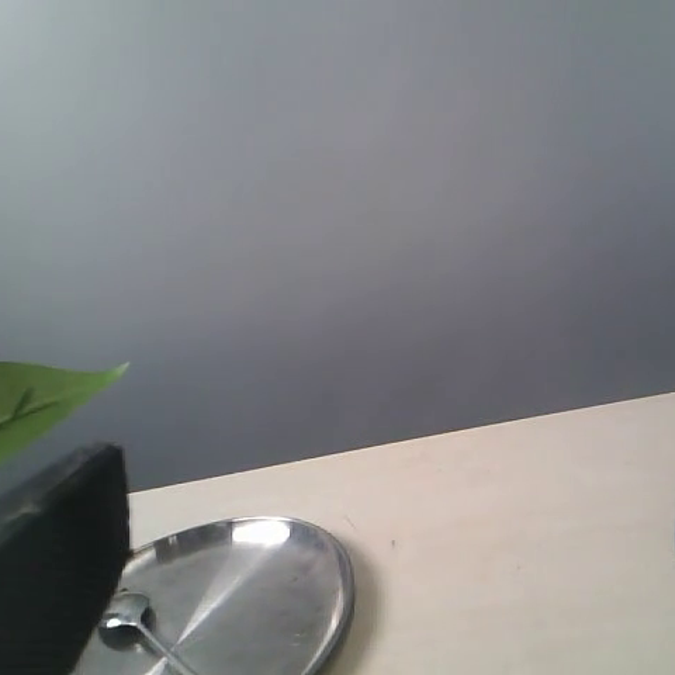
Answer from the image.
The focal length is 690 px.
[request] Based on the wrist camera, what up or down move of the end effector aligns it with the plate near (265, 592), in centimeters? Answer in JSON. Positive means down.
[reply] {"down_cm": 30}
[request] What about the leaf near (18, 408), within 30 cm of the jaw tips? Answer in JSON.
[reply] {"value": true}
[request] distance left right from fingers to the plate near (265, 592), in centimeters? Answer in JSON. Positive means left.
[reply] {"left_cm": 10}
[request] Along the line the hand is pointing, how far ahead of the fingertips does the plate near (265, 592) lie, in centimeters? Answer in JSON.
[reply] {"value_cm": 31}
